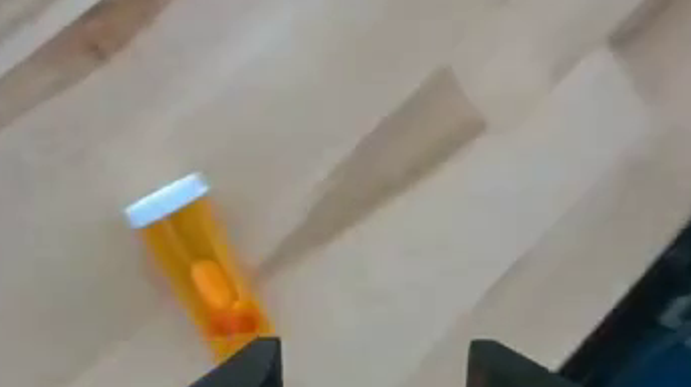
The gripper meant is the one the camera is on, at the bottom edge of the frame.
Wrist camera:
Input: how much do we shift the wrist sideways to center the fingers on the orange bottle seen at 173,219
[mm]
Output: left 64 mm
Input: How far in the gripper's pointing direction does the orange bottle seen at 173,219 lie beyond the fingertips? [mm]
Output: 120 mm
